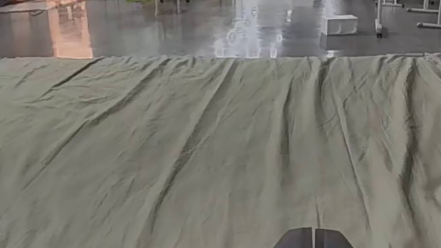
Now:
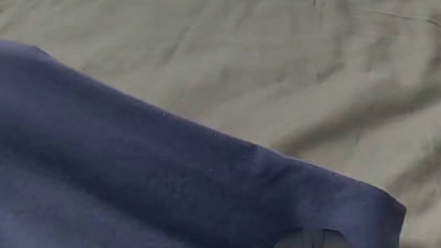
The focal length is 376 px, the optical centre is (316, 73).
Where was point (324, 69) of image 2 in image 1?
out of view
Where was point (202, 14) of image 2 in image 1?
out of view
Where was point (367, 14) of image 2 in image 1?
out of view
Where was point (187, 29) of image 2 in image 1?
out of view
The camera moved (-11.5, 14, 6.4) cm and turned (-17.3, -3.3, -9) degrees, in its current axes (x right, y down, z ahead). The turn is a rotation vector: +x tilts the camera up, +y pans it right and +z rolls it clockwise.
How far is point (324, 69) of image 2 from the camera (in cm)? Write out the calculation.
Same point in image 1: out of view, so can't triangulate
Estimated depth ≈ 22.9 cm
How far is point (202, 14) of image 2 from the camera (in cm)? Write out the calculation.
Same point in image 1: out of view, so can't triangulate
Estimated depth ≈ 26.1 cm
